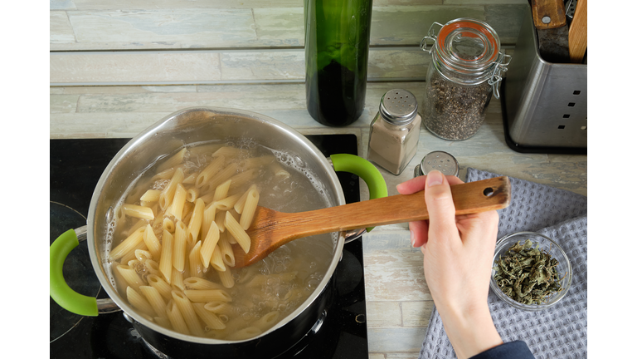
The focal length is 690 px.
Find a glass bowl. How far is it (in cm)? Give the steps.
Pixel: (542, 245)
Opposite edges: (498, 240), (566, 292)
Size in pixels = sqrt((566 - 498)^2 + (292 - 240)^2) = 86 px
Actual size ≈ 8.7 cm
Distance = focal length * actual size / size in pixels = 690 * 8.7 / 86 = 69.8 cm
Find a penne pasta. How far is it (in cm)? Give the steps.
Pixel: (167, 257)
Opposite edges: (166, 230), (166, 282)
Size in pixels = 282 - 230 = 52 px
Actual size ≈ 5.0 cm
Distance = focal length * actual size / size in pixels = 690 * 5.0 / 52 = 66.3 cm
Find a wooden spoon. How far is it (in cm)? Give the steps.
Pixel: (362, 216)
Opposite edges: (232, 246), (508, 189)
Size in pixels = sqrt((508 - 232)^2 + (246 - 189)^2) = 282 px
Actual size ≈ 25.5 cm
Distance = focal length * actual size / size in pixels = 690 * 25.5 / 282 = 62.4 cm
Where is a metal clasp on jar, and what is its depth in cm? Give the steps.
Pixel: (498, 72)
Opposite edges: (493, 95), (504, 53)
Size in pixels = sqrt((504 - 493)^2 + (95 - 53)^2) = 43 px
Actual size ≈ 4.8 cm
Distance = focal length * actual size / size in pixels = 690 * 4.8 / 43 = 77.0 cm
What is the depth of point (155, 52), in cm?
84.0
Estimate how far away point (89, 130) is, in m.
0.83
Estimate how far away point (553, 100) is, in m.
0.73
